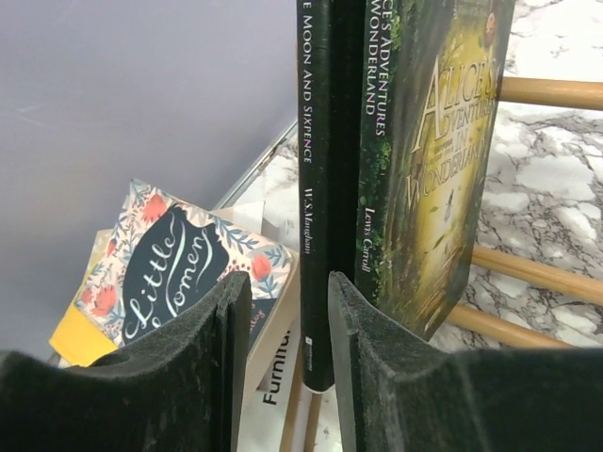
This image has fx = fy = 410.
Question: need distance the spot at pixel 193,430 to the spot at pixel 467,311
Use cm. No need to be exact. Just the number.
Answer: 25

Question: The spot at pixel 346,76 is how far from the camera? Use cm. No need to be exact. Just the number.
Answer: 14

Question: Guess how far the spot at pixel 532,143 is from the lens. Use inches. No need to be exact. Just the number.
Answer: 14

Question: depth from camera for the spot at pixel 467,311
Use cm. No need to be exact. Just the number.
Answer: 29

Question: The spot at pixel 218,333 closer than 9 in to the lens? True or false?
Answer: true

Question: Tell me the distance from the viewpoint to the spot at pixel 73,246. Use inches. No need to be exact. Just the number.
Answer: 19

